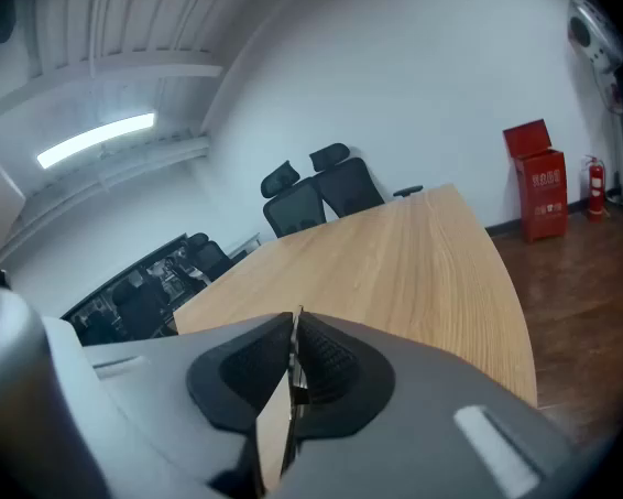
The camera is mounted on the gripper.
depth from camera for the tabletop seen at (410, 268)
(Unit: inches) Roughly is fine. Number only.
10
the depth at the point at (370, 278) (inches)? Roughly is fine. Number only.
11
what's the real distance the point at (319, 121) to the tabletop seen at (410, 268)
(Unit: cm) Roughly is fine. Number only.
124
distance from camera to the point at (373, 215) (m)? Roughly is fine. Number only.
0.55
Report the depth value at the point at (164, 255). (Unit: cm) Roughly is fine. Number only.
184
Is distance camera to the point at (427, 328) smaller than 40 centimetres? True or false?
true
